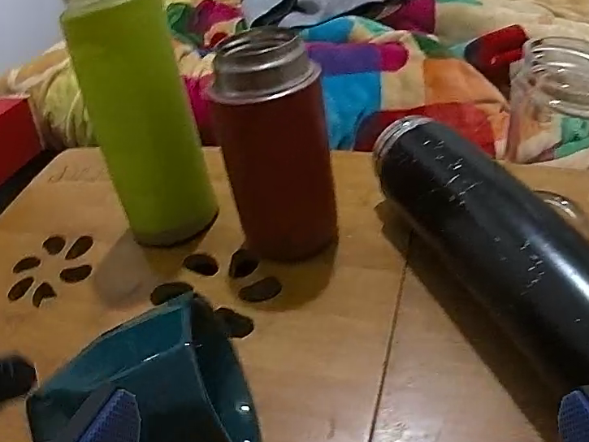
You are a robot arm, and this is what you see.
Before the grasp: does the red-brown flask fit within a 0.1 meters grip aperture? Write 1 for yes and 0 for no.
1

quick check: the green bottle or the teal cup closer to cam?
The teal cup

